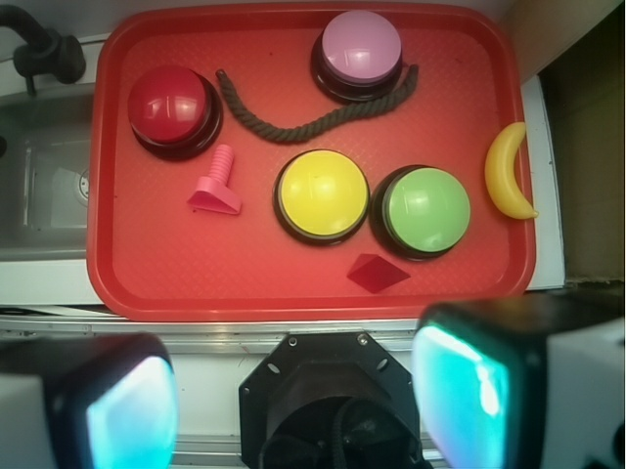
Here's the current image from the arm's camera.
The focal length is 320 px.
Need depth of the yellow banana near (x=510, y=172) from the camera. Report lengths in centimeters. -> 28.3
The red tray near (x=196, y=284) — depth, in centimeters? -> 29.0
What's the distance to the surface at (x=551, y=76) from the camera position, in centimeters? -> 31.6
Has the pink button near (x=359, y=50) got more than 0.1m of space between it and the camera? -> Yes.
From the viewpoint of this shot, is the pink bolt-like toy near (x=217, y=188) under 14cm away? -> No.
